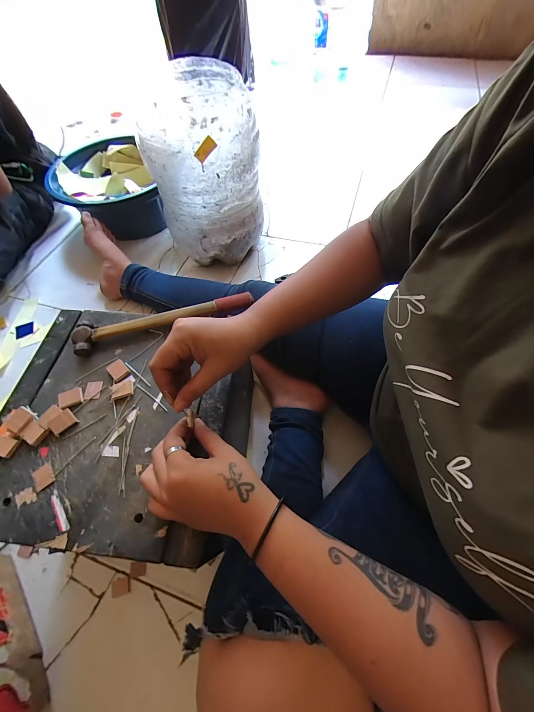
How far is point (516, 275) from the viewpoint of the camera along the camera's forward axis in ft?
0.525

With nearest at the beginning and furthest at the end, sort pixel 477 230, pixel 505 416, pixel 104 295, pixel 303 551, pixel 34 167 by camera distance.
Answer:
pixel 505 416 < pixel 477 230 < pixel 303 551 < pixel 104 295 < pixel 34 167

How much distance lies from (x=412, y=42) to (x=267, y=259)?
200.1cm

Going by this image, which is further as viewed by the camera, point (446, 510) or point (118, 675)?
point (118, 675)

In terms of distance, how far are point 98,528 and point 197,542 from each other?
9.6cm

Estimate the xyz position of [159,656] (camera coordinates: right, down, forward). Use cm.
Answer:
(-14.7, 41.2, 37.8)

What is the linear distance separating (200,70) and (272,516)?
781mm

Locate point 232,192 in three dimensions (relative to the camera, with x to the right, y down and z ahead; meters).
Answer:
(-0.071, -0.336, 0.558)

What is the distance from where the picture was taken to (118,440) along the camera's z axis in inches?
12.00

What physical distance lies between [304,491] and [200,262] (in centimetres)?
58.6

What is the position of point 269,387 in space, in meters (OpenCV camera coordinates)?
(0.004, 0.056, 0.494)

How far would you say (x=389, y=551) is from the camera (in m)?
0.279

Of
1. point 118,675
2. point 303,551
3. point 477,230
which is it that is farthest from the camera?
point 118,675

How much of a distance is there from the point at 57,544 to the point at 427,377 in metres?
0.358

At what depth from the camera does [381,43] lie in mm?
1565

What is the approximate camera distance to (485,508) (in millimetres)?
153

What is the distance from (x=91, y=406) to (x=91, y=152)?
909 millimetres

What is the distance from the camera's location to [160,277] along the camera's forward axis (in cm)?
63.4

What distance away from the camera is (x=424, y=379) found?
19.8cm

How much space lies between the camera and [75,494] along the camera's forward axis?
0.924 ft

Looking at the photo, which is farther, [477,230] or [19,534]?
[19,534]

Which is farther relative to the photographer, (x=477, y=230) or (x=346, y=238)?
(x=346, y=238)

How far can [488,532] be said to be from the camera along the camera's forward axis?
15.2cm
